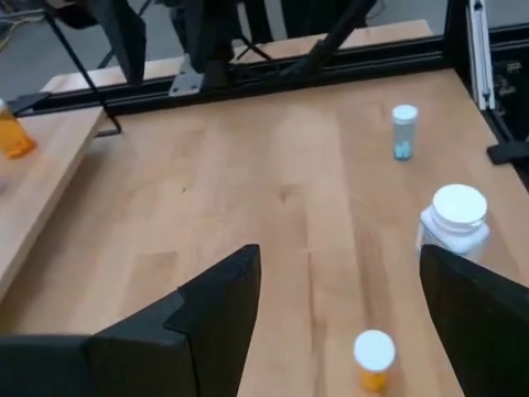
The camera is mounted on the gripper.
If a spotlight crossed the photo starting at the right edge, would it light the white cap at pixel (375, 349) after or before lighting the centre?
Before.
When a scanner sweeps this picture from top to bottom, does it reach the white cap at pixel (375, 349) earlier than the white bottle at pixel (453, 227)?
No.
